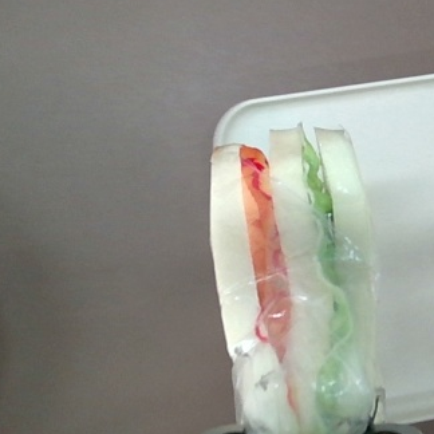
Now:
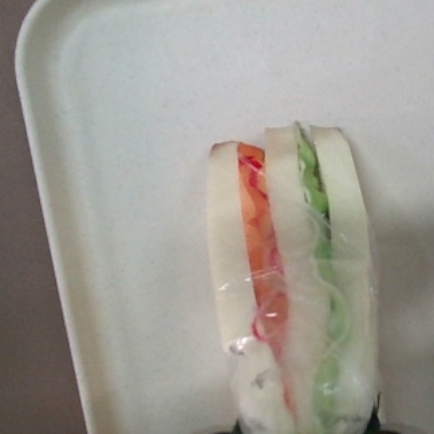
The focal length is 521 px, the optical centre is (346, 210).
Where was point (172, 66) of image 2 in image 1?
hidden
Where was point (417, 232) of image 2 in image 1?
[413, 223]
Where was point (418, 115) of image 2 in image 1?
[413, 166]
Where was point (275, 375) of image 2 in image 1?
moved
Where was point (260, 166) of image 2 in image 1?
moved
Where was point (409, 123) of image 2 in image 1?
[408, 170]
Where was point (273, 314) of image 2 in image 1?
moved
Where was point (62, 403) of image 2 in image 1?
hidden
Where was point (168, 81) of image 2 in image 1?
hidden
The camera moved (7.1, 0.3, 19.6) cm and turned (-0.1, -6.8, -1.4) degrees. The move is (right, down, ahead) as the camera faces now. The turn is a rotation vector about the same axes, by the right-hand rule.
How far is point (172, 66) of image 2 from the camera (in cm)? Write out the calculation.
Match in image 1: hidden, so can't triangulate
Estimated depth ≈ 19.4 cm
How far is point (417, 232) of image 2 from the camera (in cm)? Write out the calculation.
Match in image 1: (413, 223)
Lens distortion: small
Without the rotation = (413, 223) rotated by (0.1, 6.8, 1.4) degrees = (477, 225)
Parallax in x = 477 − 417 = 60 px
Pixels from centre = 477 − 346 = 131 px
Depth = (focal length × move right − pixels from centre × move ahead) / parallax = (521 × 7.1 − 131 × 19.6) / 60 = (3699.1 − 2567.6) / 60 = 1131.5 / 60 = 18.9 cm
